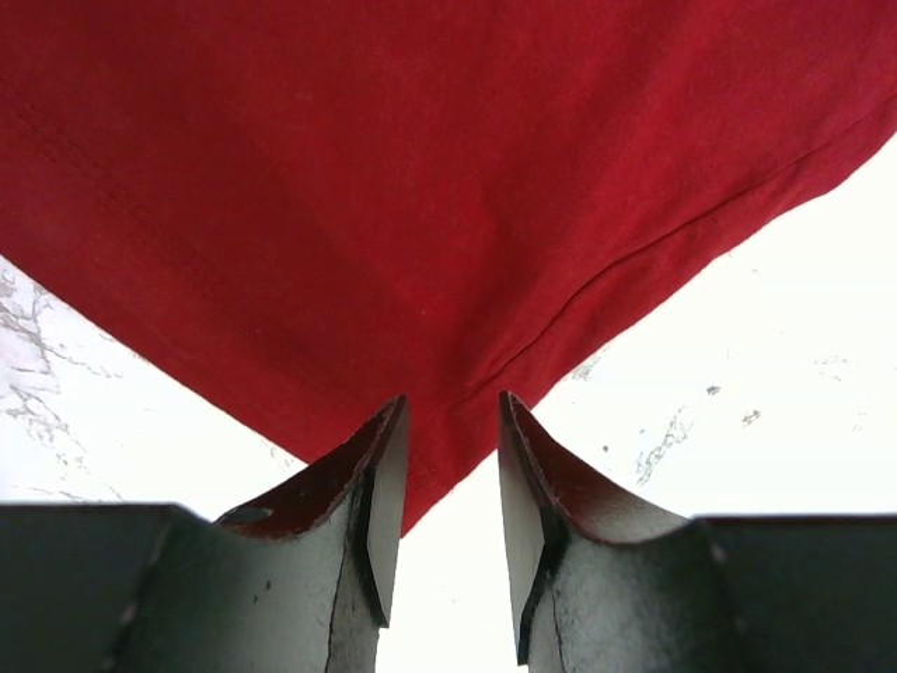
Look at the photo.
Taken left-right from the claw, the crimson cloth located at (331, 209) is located 31 mm left.
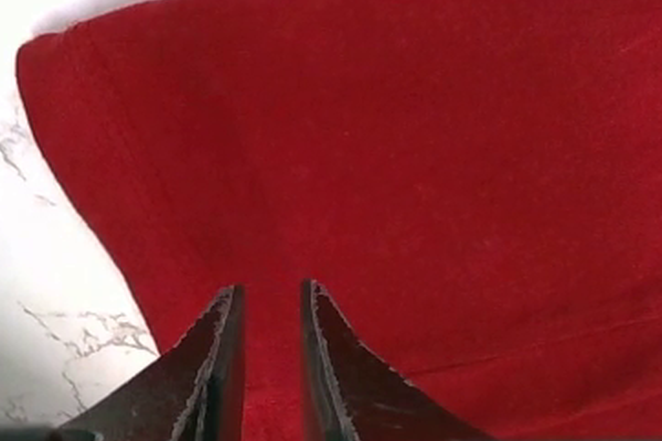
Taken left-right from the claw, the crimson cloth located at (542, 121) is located 64 mm right.
